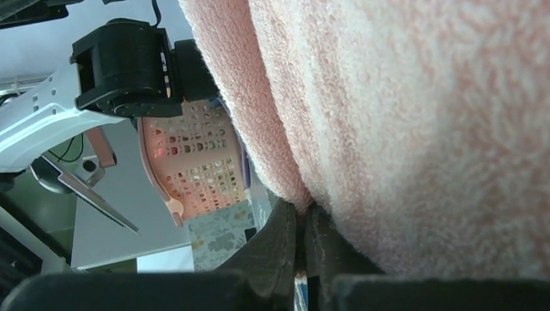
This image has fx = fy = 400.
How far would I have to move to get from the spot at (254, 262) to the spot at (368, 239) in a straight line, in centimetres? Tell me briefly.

Around 3.4 centimetres, point to point.

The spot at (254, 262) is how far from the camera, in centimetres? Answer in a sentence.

Its depth is about 8.3 centimetres.

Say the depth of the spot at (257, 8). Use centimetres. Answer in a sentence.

The depth is 11.7 centimetres.

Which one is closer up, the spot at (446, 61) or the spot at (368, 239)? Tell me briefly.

Looks like the spot at (446, 61).

